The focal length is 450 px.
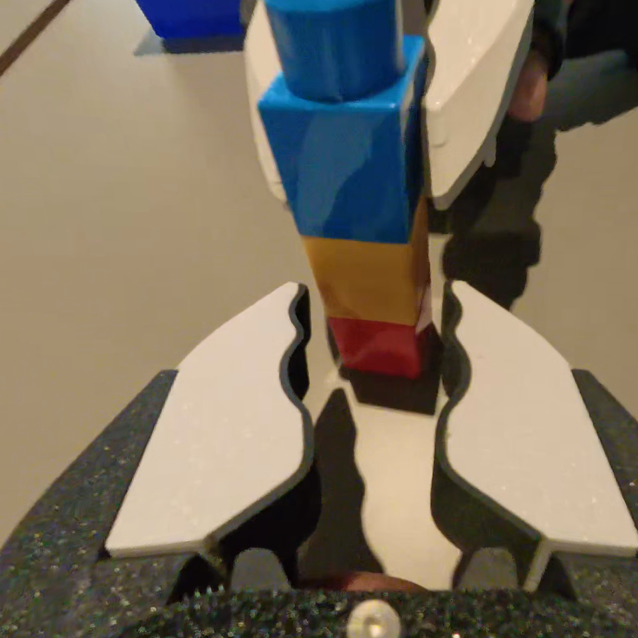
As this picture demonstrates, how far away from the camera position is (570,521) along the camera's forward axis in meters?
0.061

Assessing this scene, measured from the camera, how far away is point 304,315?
12.5 centimetres

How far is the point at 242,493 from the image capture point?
7.0 centimetres

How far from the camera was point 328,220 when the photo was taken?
0.114 metres

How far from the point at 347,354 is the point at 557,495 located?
4.32 inches

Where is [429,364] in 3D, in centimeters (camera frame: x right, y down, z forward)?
(4.8, 2.0, 18.2)

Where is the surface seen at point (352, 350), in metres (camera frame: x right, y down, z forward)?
(0.014, 0.012, 0.166)

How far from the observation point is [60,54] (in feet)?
1.296

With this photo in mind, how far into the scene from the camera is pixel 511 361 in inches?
3.63

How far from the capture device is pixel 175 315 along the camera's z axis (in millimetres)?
226

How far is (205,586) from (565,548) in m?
0.051

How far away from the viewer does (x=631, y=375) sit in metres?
0.158

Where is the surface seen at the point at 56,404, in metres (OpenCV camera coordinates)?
(-0.112, 0.039, 0.214)

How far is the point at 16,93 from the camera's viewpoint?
14.67 inches
